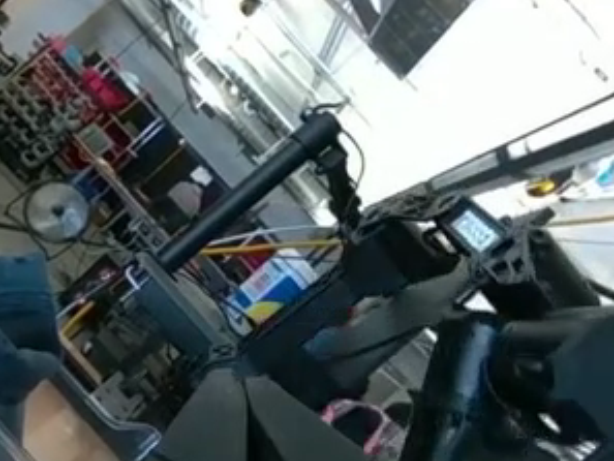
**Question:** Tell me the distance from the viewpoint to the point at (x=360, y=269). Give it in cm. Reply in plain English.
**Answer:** The point at (x=360, y=269) has a depth from the camera of 72.0 centimeters.

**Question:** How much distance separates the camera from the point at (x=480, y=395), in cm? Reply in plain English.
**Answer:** Along the camera's viewing axis, the point at (x=480, y=395) is 40.7 centimeters out.

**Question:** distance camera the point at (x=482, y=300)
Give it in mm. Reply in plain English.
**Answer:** The camera sees the point at (x=482, y=300) at a depth of 458 millimeters.

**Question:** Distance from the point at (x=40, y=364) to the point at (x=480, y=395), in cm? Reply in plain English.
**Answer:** The Euclidean distance from the point at (x=480, y=395) to the point at (x=40, y=364) measures 26.7 centimeters.

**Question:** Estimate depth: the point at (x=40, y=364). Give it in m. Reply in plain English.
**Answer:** The point at (x=40, y=364) has a depth from the camera of 0.395 meters.

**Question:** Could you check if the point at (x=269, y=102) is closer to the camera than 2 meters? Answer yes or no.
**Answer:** no

